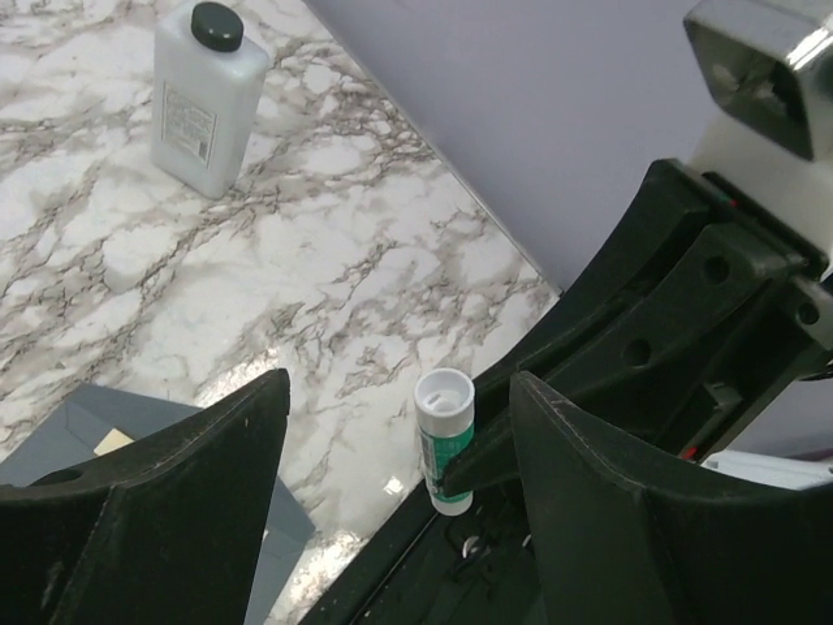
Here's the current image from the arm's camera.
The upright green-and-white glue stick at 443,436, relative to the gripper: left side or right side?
right
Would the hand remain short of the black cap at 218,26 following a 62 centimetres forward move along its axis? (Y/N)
N
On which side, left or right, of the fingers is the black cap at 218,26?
left
